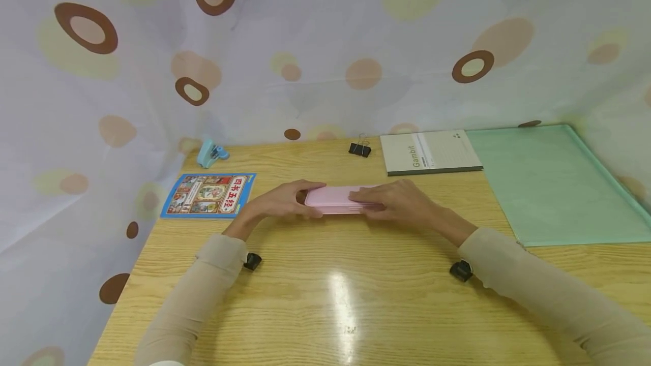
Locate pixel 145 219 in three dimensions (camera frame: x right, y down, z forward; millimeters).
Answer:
(-432, 99, 625)

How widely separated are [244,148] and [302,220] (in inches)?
12.70

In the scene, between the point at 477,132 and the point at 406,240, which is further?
the point at 477,132

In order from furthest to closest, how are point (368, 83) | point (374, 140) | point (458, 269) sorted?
point (374, 140) > point (368, 83) > point (458, 269)

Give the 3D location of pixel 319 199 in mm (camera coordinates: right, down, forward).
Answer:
(1, 35, 511)

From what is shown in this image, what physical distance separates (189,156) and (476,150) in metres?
0.736

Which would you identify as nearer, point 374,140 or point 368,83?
point 368,83

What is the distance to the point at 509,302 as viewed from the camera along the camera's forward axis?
0.399 metres

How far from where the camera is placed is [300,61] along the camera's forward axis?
0.499 metres

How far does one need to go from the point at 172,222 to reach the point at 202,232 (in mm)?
86

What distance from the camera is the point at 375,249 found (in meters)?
0.485

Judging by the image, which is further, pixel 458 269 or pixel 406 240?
pixel 406 240

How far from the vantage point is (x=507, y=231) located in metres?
0.462

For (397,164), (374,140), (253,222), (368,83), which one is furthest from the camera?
(374,140)

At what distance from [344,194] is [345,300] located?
0.214 meters

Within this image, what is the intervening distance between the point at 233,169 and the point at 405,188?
45.5cm

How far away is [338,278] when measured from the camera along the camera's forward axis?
45.7 cm

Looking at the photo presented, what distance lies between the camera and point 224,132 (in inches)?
26.74

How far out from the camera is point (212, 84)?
545 mm

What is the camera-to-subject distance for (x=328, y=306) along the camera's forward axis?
1.423ft

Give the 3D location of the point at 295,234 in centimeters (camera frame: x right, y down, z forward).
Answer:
(-5.1, 11.6, 52.9)

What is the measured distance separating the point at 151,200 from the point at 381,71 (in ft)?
2.104

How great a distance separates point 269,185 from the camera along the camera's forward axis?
0.618 metres
